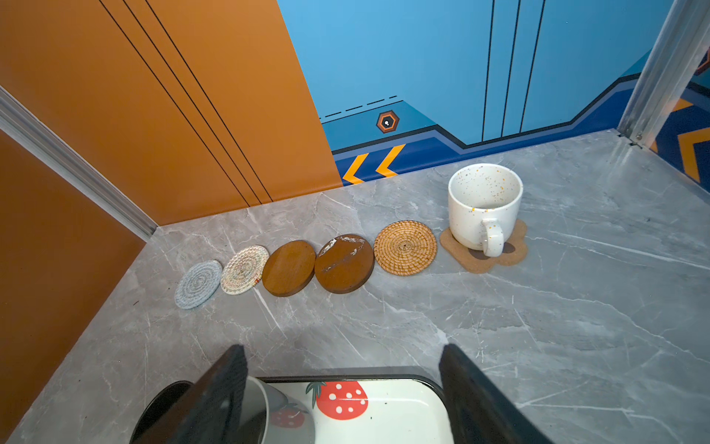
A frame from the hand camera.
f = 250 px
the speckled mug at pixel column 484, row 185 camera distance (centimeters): 38.2
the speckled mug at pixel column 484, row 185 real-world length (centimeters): 11.9
